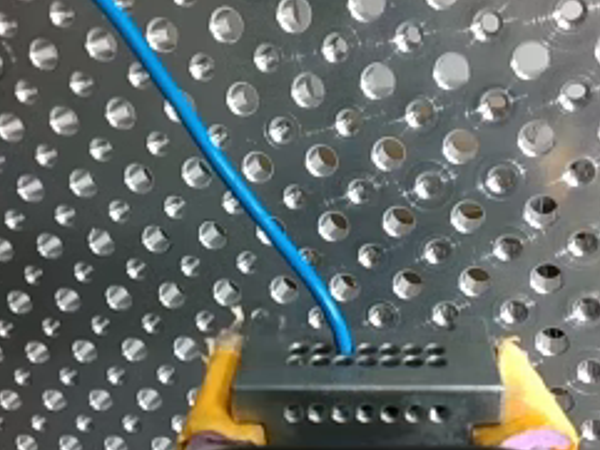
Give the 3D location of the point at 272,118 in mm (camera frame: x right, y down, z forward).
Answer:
(-8, -30, 216)

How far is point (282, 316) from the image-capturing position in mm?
239

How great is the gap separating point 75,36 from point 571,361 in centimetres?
17.3

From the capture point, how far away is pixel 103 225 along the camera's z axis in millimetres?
248

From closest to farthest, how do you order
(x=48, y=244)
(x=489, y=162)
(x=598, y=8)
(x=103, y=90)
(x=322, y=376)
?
(x=322, y=376) < (x=598, y=8) < (x=489, y=162) < (x=103, y=90) < (x=48, y=244)

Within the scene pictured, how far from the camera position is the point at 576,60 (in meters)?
0.18

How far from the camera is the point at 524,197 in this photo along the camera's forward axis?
20.1 cm

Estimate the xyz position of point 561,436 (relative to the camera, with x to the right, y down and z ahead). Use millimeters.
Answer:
(40, 32, 110)

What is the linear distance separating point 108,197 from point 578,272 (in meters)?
0.14

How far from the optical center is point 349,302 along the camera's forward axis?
0.23 metres

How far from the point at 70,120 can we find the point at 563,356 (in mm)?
165

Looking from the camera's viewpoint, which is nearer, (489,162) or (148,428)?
(489,162)

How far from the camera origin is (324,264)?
8.94 inches

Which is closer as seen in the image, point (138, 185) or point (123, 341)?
point (138, 185)

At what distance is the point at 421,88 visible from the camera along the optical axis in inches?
7.86

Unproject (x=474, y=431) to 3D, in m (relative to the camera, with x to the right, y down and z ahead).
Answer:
(0.027, 0.032, 0.114)

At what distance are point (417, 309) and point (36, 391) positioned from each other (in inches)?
5.93

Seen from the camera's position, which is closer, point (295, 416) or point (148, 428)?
point (295, 416)

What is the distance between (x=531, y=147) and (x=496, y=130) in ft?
0.03

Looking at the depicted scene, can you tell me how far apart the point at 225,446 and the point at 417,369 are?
3.2 centimetres

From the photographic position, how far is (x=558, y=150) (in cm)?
19.3

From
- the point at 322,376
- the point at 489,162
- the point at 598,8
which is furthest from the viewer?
the point at 489,162

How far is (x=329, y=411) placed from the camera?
11.4 cm
